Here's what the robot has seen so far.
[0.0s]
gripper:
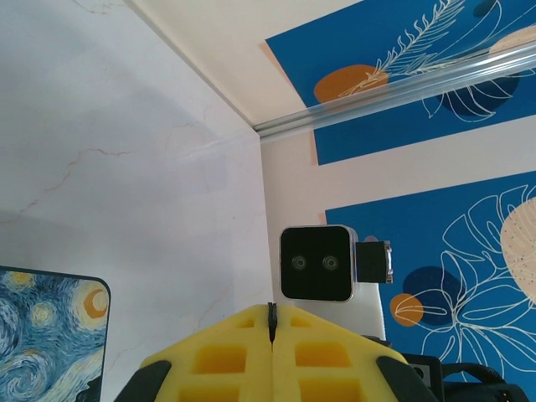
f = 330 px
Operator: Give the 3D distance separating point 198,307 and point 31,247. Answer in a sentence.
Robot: The segment joining point 198,307 and point 31,247 has a length of 241 mm.
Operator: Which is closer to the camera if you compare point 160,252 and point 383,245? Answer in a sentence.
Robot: Measured from the camera, the closer of point 160,252 and point 383,245 is point 383,245.
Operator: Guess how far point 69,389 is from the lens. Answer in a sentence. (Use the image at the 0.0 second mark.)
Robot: The estimated depth of point 69,389 from the camera is 201 mm.
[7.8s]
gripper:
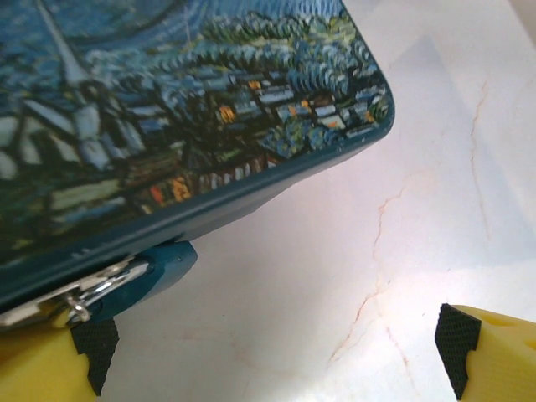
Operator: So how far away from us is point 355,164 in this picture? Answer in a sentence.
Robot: The camera's distance to point 355,164 comes out to 185 mm.
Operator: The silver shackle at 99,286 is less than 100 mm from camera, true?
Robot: yes
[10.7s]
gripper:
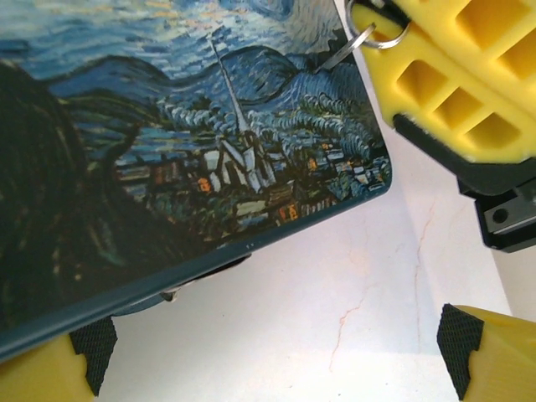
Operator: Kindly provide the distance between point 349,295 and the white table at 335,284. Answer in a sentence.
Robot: Measured point to point, point 349,295 and the white table at 335,284 are 16 mm apart.
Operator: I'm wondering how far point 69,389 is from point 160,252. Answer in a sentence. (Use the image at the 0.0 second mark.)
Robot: Between point 160,252 and point 69,389, the distance is 216 mm.
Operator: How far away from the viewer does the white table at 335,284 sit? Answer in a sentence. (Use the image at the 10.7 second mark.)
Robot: The white table at 335,284 is at a depth of 204 mm.
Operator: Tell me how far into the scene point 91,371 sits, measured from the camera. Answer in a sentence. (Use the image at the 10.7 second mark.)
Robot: The estimated depth of point 91,371 from the camera is 85 mm.
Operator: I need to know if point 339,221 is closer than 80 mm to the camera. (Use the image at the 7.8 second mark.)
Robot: no
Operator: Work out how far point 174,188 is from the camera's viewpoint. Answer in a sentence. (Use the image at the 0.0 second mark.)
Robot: The camera is separated from point 174,188 by 464 mm.
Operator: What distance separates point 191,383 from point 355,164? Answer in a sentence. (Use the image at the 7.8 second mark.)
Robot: Going straight from point 191,383 to point 355,164 covers 134 mm.
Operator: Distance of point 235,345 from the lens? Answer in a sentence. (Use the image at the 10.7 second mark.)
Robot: The camera is separated from point 235,345 by 144 mm.
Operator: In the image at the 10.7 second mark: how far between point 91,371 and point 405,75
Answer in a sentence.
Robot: The vector from point 91,371 to point 405,75 has a length of 114 mm.
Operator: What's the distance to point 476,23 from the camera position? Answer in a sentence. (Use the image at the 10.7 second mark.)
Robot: The distance from the camera to point 476,23 is 71 mm.
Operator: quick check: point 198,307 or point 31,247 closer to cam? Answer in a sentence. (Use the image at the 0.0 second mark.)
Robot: Measured from the camera, the closer of point 198,307 and point 31,247 is point 31,247.
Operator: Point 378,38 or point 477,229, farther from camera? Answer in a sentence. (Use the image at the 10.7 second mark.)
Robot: Of the two, point 378,38 and point 477,229, the farther is point 477,229.
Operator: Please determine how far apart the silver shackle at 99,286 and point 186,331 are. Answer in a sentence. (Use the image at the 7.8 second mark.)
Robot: The 3D distance between the silver shackle at 99,286 and point 186,331 comes to 58 mm.
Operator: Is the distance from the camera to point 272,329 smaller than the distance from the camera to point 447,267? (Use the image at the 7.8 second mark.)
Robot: yes
